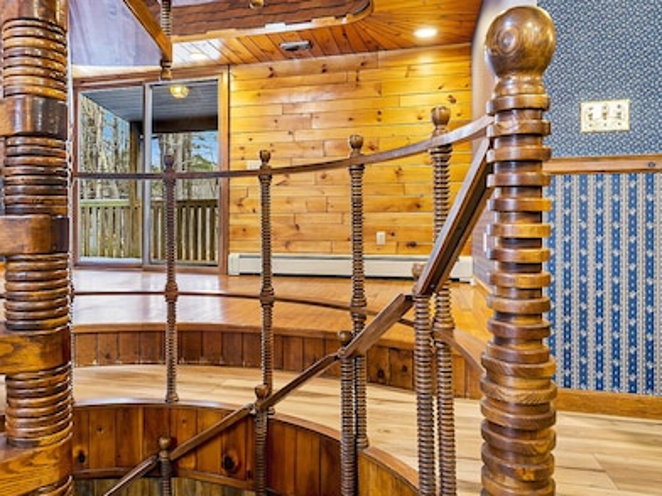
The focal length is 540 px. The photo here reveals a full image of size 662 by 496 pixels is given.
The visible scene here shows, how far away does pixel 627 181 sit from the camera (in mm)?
2171

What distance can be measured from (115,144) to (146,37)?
7.32 m

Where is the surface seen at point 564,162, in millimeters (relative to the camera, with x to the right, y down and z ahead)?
(869, -327, 2193)

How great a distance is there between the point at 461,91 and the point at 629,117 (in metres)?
2.94

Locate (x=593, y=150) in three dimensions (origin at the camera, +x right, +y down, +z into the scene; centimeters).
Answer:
(97, -37, 219)

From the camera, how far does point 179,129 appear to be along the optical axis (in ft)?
27.3

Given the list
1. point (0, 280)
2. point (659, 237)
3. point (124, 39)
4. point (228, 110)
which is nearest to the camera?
point (124, 39)

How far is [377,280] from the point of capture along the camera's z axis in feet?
16.7

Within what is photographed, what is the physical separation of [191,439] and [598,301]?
1621 mm

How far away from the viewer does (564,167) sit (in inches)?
86.2

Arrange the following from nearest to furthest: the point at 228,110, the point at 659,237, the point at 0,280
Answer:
the point at 659,237 → the point at 0,280 → the point at 228,110

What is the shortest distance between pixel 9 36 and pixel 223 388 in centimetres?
184

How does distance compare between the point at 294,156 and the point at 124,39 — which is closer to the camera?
the point at 124,39

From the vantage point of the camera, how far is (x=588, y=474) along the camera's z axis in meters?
1.68

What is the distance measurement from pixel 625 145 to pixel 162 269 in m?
4.38

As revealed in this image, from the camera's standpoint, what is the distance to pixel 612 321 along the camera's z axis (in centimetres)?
221

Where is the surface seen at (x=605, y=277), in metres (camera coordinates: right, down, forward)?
(1.02, 0.11, 2.22)

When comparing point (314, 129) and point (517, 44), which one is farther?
point (314, 129)

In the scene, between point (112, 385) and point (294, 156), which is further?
point (294, 156)

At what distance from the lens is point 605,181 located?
2.19 metres

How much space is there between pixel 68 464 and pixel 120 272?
4.77 m

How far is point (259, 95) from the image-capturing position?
206 inches

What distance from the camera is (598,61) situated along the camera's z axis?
217 cm
